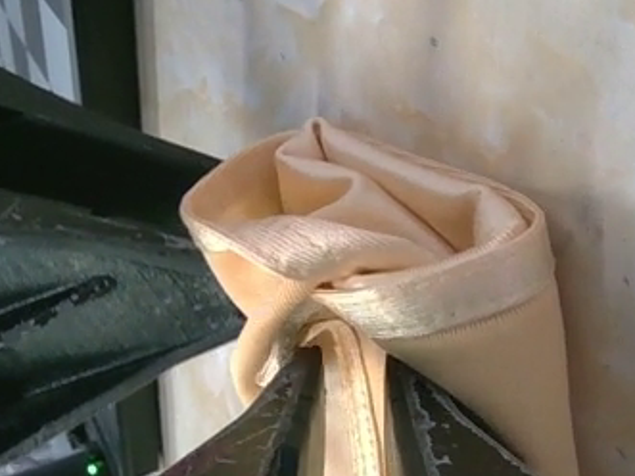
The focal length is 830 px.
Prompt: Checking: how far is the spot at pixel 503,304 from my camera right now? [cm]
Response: 11.4 cm

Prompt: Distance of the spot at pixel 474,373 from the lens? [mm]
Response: 116 mm

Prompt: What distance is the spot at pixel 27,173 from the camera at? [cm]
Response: 17.9 cm

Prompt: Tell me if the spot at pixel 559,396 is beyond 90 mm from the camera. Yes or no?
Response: yes

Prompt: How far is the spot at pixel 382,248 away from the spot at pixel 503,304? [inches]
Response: 0.8 in

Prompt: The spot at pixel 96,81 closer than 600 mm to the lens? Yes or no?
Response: yes

